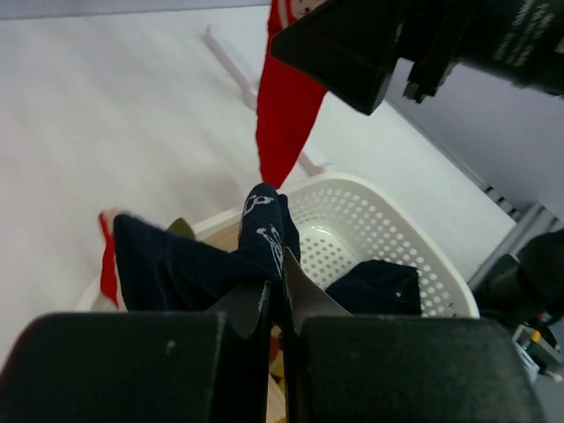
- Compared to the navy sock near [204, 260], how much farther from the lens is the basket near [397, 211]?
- 28.4 centimeters
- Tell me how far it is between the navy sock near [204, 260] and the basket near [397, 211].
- 32.6 centimeters
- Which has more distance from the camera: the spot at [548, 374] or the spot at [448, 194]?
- the spot at [448, 194]
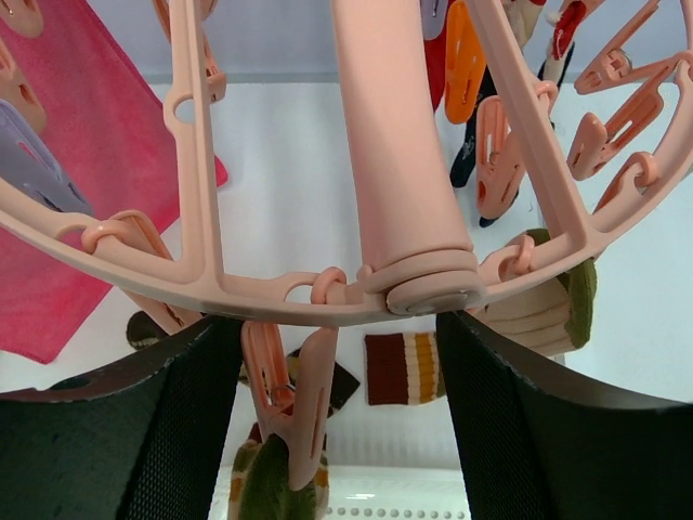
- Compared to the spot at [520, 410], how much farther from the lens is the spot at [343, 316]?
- 3.0 centimeters
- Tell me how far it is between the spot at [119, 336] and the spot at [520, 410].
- 45.6 centimeters
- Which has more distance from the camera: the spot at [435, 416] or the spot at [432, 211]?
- the spot at [435, 416]
